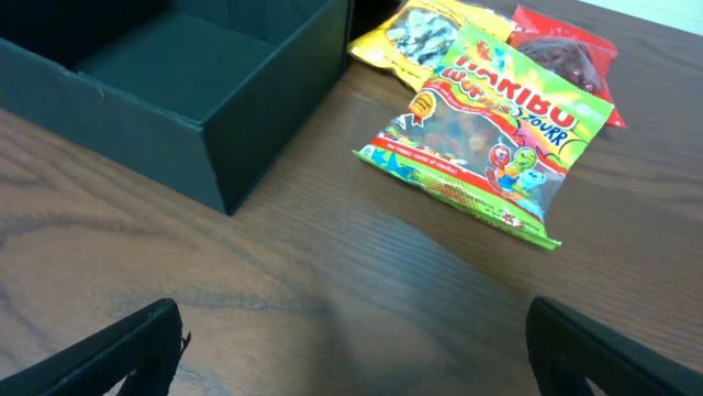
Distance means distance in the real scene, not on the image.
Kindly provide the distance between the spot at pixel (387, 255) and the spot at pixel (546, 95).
My estimate is 19.0 centimeters.
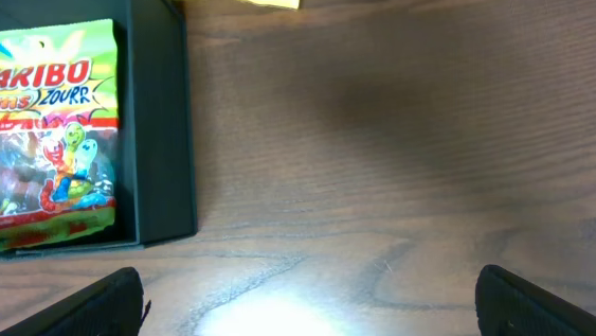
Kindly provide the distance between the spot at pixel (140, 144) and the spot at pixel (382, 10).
My estimate is 21.2 centimeters.
